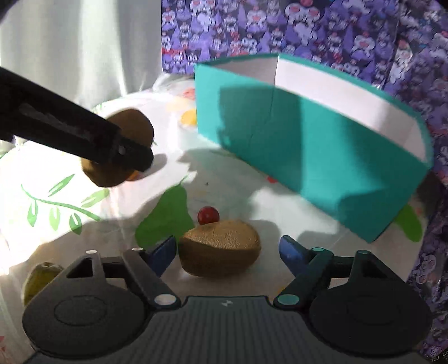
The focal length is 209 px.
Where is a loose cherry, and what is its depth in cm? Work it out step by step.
Pixel: (208, 215)
Endpoints: (197, 217), (218, 212)
Span in the image = sqrt((218 - 197)^2 + (217 - 212)^2) = 22 px
True span: about 2.1 cm
Depth = focal length * true span / span in the image = 209 * 2.1 / 22 = 20.0 cm
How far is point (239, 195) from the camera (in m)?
0.23
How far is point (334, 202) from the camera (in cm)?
19.8
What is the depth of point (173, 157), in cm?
27.3
